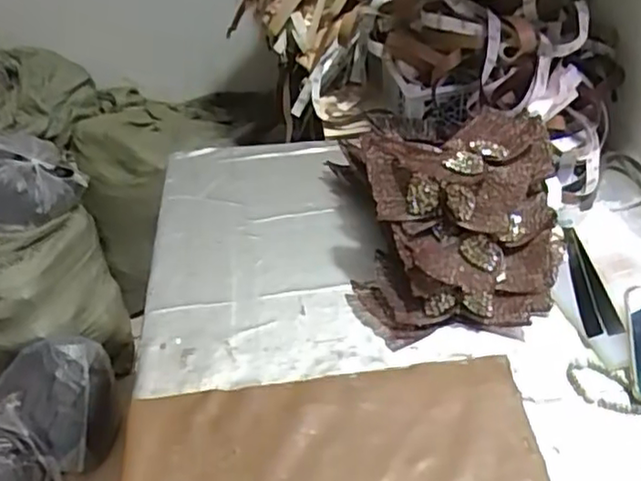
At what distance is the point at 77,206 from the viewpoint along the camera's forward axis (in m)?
1.644

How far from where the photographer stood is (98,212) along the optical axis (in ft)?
5.633

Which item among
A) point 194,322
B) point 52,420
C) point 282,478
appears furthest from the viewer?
point 52,420

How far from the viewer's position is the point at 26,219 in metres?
1.513

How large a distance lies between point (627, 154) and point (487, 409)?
0.584m

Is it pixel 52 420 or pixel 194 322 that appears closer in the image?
pixel 194 322

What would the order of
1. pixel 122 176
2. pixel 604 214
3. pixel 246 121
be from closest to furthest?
pixel 604 214 < pixel 122 176 < pixel 246 121

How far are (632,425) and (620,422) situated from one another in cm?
1.3

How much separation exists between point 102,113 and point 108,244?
42.6cm

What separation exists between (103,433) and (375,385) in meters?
0.891

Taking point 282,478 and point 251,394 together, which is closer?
point 282,478

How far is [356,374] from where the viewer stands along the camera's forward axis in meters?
0.807

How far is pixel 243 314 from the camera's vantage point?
0.881 metres

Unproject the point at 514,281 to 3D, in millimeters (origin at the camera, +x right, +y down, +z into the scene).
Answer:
(260, 54, 867)

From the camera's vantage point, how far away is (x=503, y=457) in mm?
713

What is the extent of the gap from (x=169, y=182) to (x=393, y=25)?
0.480 metres

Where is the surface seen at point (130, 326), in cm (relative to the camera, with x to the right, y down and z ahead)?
(-50.6, 22.7, 175.3)

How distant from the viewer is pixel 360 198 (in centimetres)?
105.9

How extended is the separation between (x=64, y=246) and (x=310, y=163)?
2.546 ft

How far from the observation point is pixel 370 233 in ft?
3.211

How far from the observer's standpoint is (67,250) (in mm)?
1590

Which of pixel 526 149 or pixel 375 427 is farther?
pixel 526 149

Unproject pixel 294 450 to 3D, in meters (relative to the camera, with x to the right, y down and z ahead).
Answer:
(-0.028, 0.231, 0.733)
